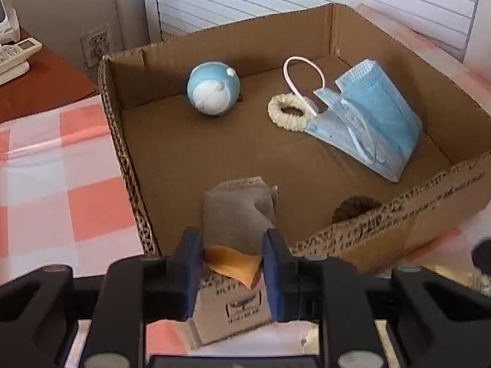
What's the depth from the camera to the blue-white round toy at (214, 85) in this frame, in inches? I'd say 14.1 inches.
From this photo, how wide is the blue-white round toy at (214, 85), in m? roughly 0.045 meters
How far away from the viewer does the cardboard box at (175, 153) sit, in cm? The cardboard box at (175, 153) sits about 35.2 centimeters away.
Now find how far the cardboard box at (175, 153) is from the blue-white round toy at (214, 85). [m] They're about 0.064 meters apart.
